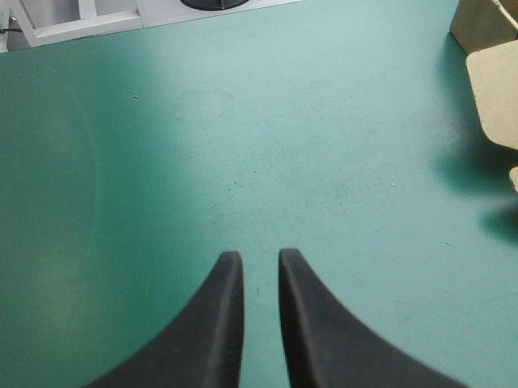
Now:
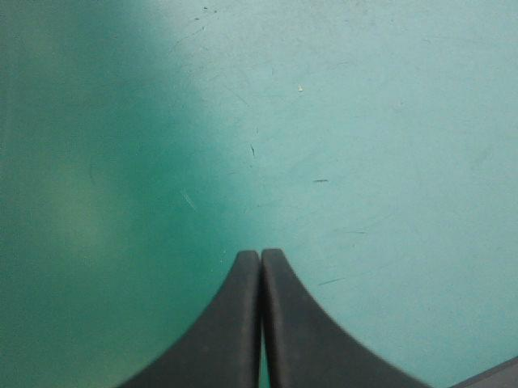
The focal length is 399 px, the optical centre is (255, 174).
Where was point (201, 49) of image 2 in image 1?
[227, 219]
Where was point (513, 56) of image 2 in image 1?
[422, 257]
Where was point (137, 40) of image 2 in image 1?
[186, 205]
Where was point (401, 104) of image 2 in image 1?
[351, 278]
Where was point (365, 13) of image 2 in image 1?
[335, 211]
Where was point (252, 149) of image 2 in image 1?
[254, 296]
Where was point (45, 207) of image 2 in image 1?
[112, 319]
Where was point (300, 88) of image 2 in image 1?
hidden
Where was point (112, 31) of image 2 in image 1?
[169, 197]
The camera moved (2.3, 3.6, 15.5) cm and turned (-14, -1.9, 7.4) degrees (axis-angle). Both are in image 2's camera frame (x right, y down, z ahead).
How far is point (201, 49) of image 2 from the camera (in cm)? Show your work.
Same point in image 1: (227, 219)
Lens distortion: small
With the camera's turn undone = (227, 219) rotated by (14, 1.9, -7.4) degrees = (240, 124)
Parallax in y = 124 − 49 = 75 px
Pixels from centre = 124 − 174 = -50 px
Depth = (focal length × move down − pixels from centre × move ahead) / parallax = (399 × 3.6 − (-50) × 15.5) / 75 = (1436.4 − (-775)) / 75 = 2211.4 / 75 = 29.5 cm
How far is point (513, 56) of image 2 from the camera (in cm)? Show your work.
Same point in image 1: (422, 257)
Lens distortion: small
With the camera's turn undone = (422, 257) rotated by (14, 1.9, -7.4) degrees = (438, 136)
Parallax in y = 136 − 56 = 80 px
Pixels from centre = 136 − 174 = -38 px
Depth = (focal length × move down − pixels from centre × move ahead) / parallax = (399 × 3.6 − (-38) × 15.5) / 80 = (1436.4 − (-589)) / 80 = 2025.4 / 80 = 25.3 cm
